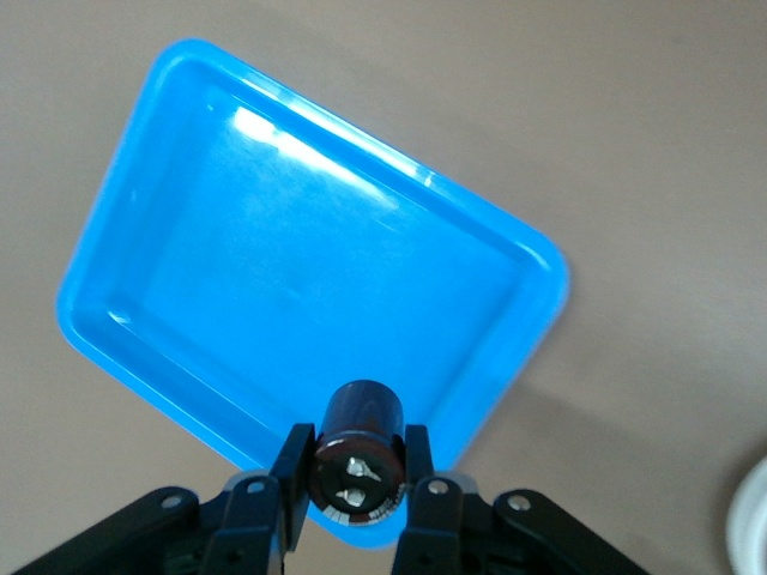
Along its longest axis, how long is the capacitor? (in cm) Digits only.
4.8
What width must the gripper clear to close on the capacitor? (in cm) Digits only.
2.7
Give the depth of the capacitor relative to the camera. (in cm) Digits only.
13.4
